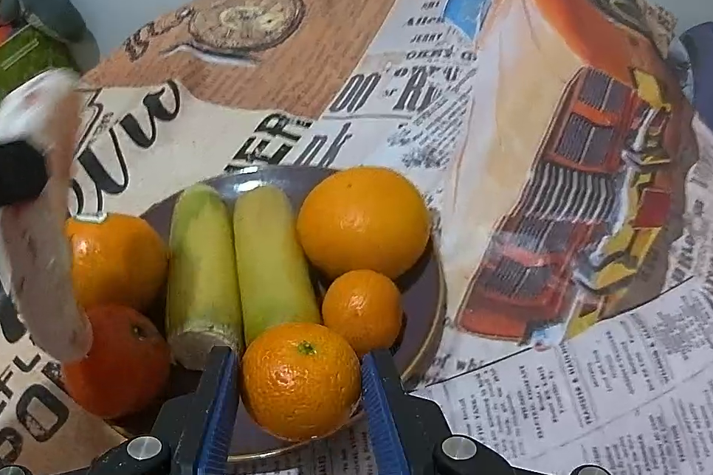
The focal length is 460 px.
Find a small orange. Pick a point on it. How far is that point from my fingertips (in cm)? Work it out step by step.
Where the fingertips would meet: pixel (299, 377), depth ≈ 12.9 cm
Small orange: pixel (299, 367), depth ≈ 11.4 cm
Ahead = object depth − fingertip depth = 11.4 − 12.9 = -1.5 cm
Right of the fingertips ≈ 0.0 cm
Down from the fingertips ≈ -0.7 cm
Total distance = √(ahead² + right² + down²) = √((-1.5)² + 0.0² + (-0.7)²) = 1.7 cm
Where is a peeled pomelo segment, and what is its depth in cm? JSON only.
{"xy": [40, 114], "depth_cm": 10.7}
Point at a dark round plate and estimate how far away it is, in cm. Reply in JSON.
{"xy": [421, 287], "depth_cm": 21.2}
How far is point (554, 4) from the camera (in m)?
0.34
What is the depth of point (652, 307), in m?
0.17
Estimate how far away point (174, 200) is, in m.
0.29
